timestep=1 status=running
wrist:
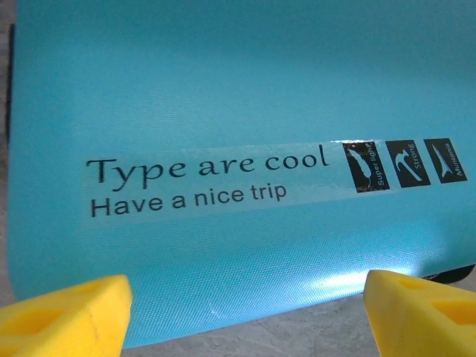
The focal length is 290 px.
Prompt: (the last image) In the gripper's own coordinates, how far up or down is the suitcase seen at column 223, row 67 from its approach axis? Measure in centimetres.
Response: Up: 5.8 centimeters.

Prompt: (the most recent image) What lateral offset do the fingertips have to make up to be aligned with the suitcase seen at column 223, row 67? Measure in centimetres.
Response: Left: 1.2 centimeters.

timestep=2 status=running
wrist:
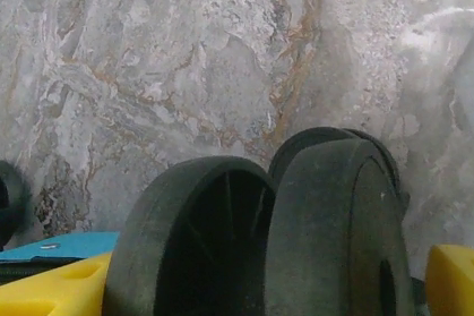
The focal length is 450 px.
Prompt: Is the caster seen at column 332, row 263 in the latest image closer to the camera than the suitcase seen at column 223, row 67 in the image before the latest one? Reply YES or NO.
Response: YES.

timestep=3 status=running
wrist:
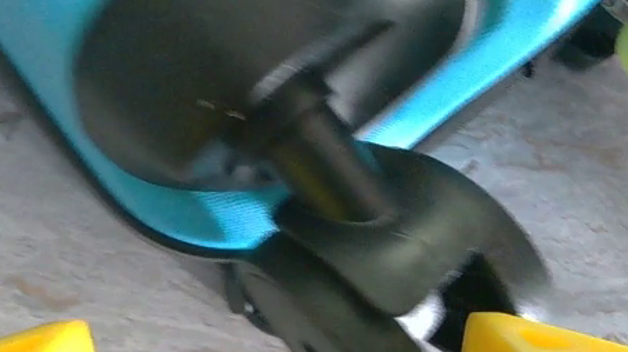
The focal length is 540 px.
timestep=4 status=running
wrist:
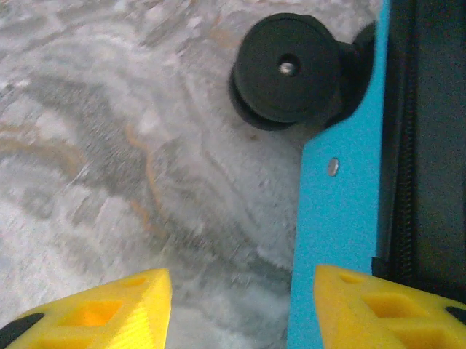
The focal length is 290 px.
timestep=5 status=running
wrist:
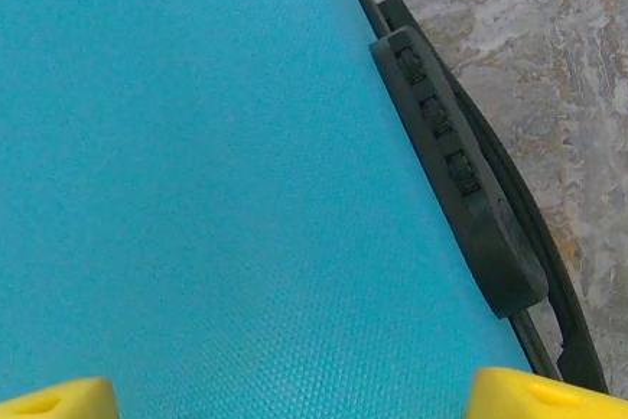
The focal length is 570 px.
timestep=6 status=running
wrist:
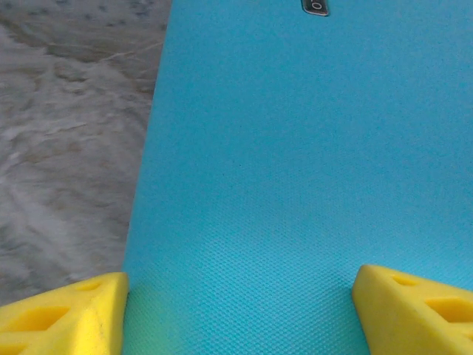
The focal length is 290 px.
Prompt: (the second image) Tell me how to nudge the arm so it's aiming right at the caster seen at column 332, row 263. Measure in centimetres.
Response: Right: 0.7 centimeters; up: 2.5 centimeters.

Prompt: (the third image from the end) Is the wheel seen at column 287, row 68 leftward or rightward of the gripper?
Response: Right.

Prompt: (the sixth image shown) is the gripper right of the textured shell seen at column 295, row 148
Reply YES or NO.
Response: NO.

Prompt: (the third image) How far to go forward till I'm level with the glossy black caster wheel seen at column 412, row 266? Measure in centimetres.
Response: 1.0 centimeters.

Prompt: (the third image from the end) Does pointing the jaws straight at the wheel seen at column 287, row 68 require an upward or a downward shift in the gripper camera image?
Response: Up.

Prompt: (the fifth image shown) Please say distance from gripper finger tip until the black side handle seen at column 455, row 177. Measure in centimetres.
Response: 6.0 centimeters.

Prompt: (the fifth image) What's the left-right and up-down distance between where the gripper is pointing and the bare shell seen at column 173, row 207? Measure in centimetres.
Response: Left: 2.5 centimeters; up: 1.5 centimeters.

